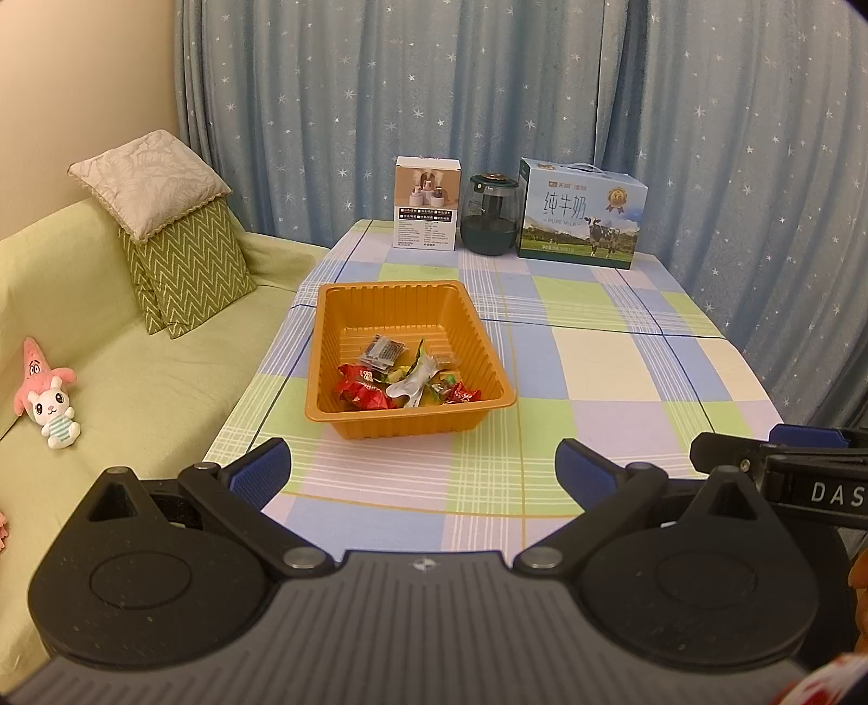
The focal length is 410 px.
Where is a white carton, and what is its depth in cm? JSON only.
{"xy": [428, 203], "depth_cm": 80.6}
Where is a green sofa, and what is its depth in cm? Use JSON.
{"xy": [135, 379], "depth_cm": 93.4}
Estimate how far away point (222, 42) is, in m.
1.044
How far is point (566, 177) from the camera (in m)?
0.752
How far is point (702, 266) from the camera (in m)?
0.950
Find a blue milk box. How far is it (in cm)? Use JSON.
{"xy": [585, 215], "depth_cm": 79.2}
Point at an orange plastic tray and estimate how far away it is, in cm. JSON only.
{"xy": [400, 302], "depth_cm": 60.3}
